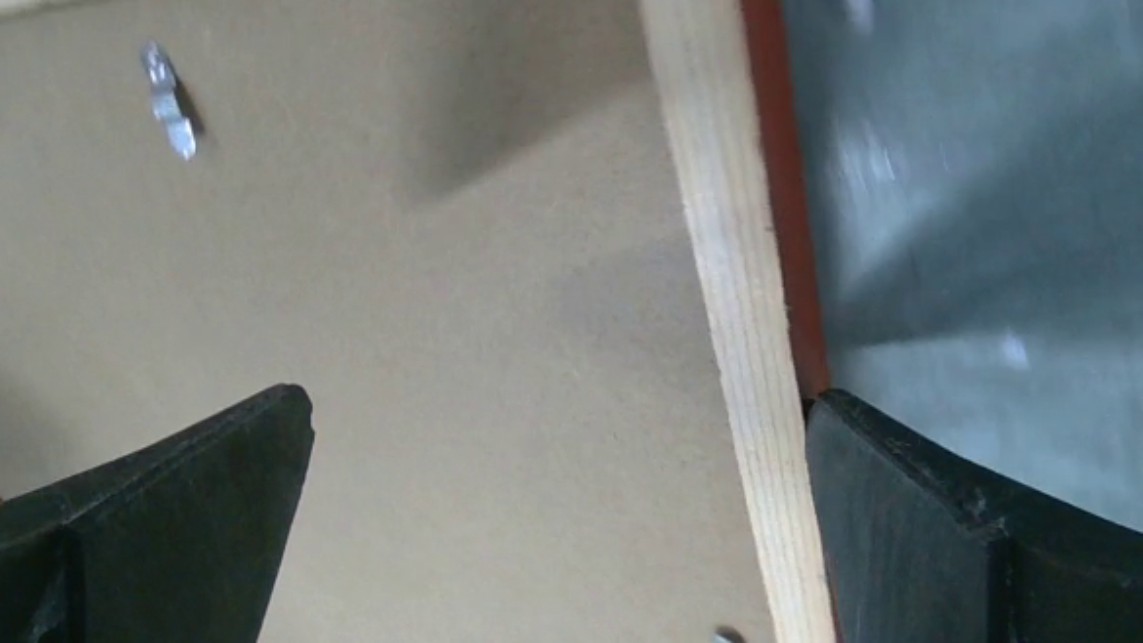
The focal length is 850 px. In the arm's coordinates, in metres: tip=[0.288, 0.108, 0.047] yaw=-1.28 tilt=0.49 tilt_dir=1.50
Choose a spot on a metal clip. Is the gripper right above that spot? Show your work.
Metal clip: pixel (161, 73)
Going straight down, the gripper lands at: (625, 308)
Error right in the image ≈ -0.114 m
Error up in the image ≈ 0.028 m
Image right, in the arm's axes = (cos(yaw), sin(yaw)) = (cos(-1.28), sin(-1.28)) = (0.287, -0.958)
Image up, in the arm's axes = (-sin(yaw), cos(yaw)) = (0.958, 0.287)
Move = error right × image right + error up × image up = -0.114 × (0.287, -0.958) + 0.028 × (0.958, 0.287) = (-0.006, 0.117) m
Target = tip + move = (0.288, 0.108) + (-0.006, 0.117) = (0.282, 0.225) m
Length of the move = √((-0.006)² + 0.117²) = 0.117 m
Lined up (within 0.02 m)? 0.117 ≥ 0.02, so no
